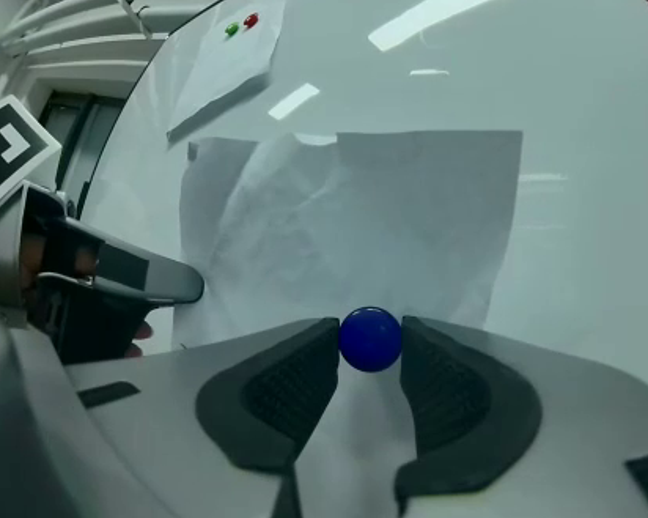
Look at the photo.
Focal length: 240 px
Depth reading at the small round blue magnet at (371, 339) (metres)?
0.112m or so.
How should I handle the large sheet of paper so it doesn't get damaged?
Hold it gently by its edges and avoid tugging, since thin paper can crease or tear.
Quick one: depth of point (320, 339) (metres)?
Maybe 0.099m.
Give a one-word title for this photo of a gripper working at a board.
Pinning
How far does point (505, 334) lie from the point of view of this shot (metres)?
The camera is 0.102m from point (505, 334).
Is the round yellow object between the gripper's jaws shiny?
It's shiny, but blue, not yellow.
